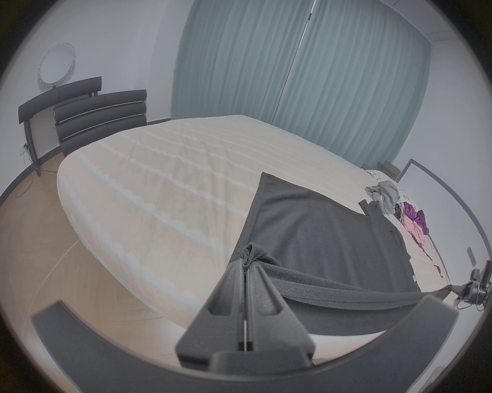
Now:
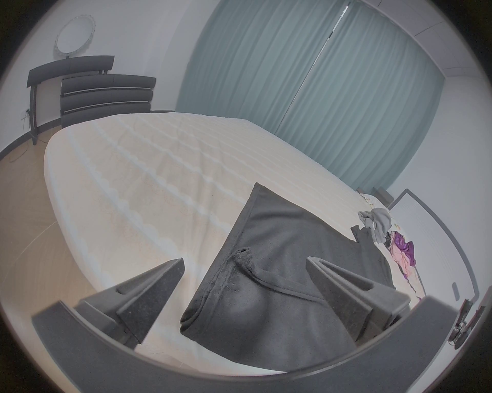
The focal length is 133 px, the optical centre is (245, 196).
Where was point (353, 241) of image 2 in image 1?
[362, 215]
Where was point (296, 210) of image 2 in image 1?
[303, 192]
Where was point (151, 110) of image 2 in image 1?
[147, 121]
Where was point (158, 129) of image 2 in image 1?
[163, 138]
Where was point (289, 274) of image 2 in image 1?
[304, 247]
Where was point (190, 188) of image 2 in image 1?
[206, 185]
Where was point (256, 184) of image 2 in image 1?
[263, 173]
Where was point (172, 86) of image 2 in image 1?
[163, 95]
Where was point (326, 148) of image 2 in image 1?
[325, 129]
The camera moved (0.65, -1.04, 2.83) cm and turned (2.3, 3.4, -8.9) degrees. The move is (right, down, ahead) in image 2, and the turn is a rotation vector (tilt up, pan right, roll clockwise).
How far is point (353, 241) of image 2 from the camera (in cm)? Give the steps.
In image 1: (362, 215)
Lens distortion: too large to triangulate
Depth by eye ≈ 32.6 cm
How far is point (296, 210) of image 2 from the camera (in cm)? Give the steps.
In image 1: (303, 192)
Lens distortion: small
Corrected for the turn = (303, 192) rotated by (-2.3, -3.4, 8.9) degrees = (293, 206)
Parallax in y = 206 − 210 = -4 px, too small to triangulate
Depth by eye ≈ 30.6 cm
